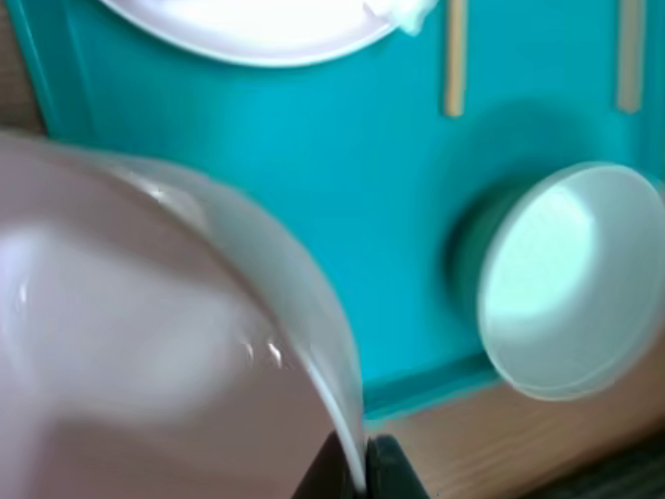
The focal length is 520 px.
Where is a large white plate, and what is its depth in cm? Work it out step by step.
Position in the image: (257, 27)
Edges: (141, 27), (395, 27)
Apparent size = 395 − 141 = 254 px
Actual size ≈ 10.3 cm
Depth = focal length × actual size / apparent size = 520 × 10.3 / 254 = 21.1 cm
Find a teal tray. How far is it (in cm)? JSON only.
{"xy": [326, 137], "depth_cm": 23.6}
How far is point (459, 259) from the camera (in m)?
0.27
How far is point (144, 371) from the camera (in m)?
0.14
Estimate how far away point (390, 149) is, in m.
0.25
